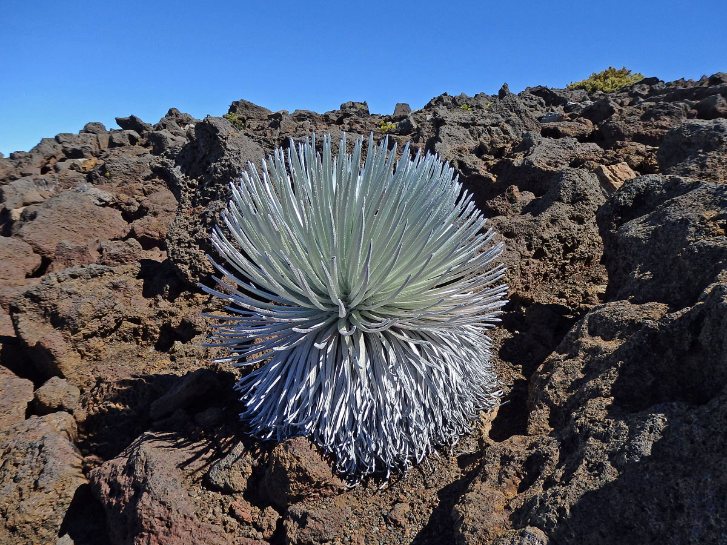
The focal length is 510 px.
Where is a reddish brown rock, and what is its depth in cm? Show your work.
Pixel: (86, 317)
Opposite edges: (19, 335), (166, 301)
Apparent size = √((166 - 19)² + (335 - 301)²) = 151 px
True size ≈ 27.1 cm
Distance from the camera = focal length × true size / apparent size = 510 × 27.1 / 151 = 91.5 cm
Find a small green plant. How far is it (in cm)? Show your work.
Pixel: (607, 80)
Opposite edges: (567, 86), (643, 74)
Apparent size = √((643 - 567)² + (86 - 74)²) = 77 px
True size ≈ 57.0 cm
Distance from the camera = focal length × true size / apparent size = 510 × 57.0 / 77 = 377.5 cm
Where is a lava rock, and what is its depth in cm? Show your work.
Pixel: (298, 473)
Opposite edges: (265, 473), (345, 484)
Apparent size = √((345 - 265)² + (484 - 473)²) = 81 px
True size ≈ 10.2 cm
Distance from the camera = focal length × true size / apparent size = 510 × 10.2 / 81 = 64.2 cm
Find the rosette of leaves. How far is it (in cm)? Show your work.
Pixel: (359, 304)
Opposite edges: (312, 138), (403, 469)
Apparent size = √((403 - 312)² + (469 - 138)²) = 343 px
True size ≈ 47.1 cm
Distance from the camera = focal length × true size / apparent size = 510 × 47.1 / 343 = 70.0 cm
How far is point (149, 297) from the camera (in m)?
1.012
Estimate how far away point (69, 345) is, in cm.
88.6
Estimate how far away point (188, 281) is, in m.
0.985
